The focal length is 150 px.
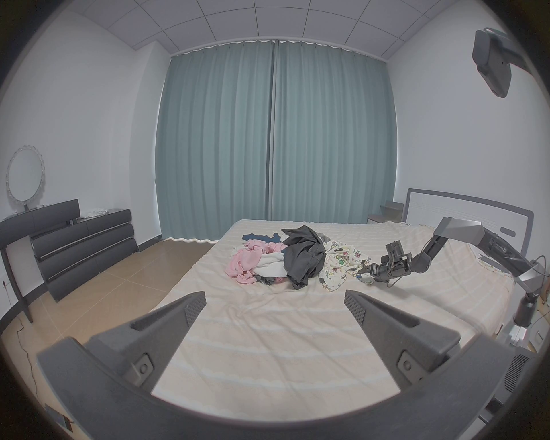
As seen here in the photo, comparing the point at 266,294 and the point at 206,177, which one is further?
the point at 206,177

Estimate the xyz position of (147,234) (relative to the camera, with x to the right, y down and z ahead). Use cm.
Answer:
(-169.1, 19.8, 161.5)

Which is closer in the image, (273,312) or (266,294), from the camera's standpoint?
(273,312)

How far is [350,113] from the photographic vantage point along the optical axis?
1.474 meters

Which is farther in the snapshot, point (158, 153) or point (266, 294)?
point (158, 153)

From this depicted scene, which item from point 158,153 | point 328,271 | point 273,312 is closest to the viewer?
point 273,312

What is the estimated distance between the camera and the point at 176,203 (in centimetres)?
178.8

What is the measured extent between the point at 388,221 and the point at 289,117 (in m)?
1.683

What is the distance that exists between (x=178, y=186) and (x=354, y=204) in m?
2.300

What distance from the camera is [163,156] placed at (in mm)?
1625

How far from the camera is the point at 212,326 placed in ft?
1.068

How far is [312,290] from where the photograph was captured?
500mm

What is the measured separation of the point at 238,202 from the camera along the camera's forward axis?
1765mm

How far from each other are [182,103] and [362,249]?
8.351ft

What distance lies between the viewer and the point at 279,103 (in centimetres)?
147.5

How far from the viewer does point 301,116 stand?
1510 millimetres

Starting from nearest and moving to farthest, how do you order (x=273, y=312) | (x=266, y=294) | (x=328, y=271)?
(x=273, y=312), (x=266, y=294), (x=328, y=271)

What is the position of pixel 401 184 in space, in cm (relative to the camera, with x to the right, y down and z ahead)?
(169.1, -46.6, 154.5)

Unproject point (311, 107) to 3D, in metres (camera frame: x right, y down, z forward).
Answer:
(0.451, -1.336, 1.477)

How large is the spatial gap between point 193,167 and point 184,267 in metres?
1.200

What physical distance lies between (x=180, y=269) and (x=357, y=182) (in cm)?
222.6

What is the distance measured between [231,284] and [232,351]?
27.3cm

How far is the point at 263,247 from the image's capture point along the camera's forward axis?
58.7cm
